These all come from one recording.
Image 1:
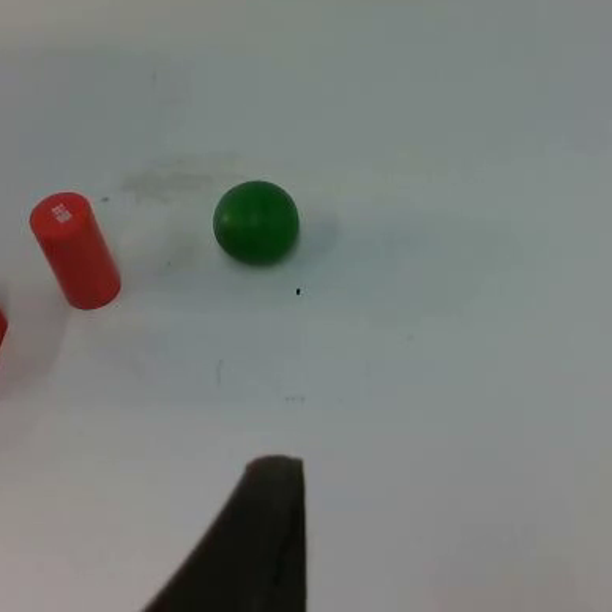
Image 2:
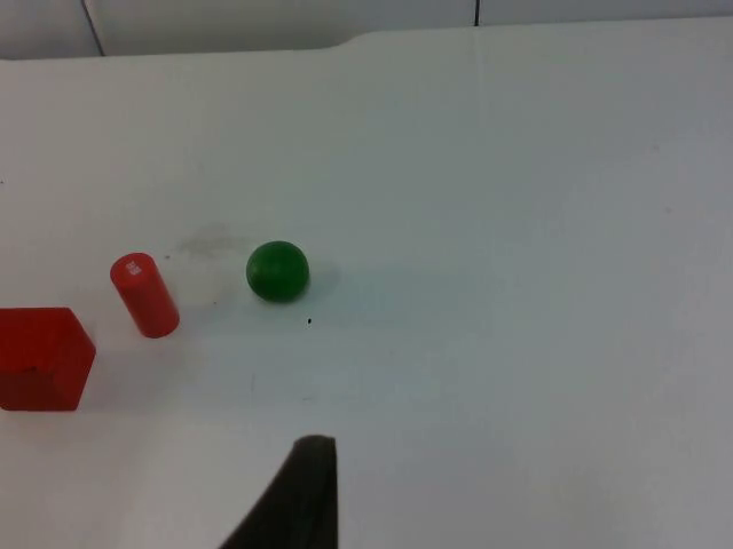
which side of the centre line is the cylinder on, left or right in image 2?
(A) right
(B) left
(B) left
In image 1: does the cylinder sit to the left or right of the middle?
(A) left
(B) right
(A) left
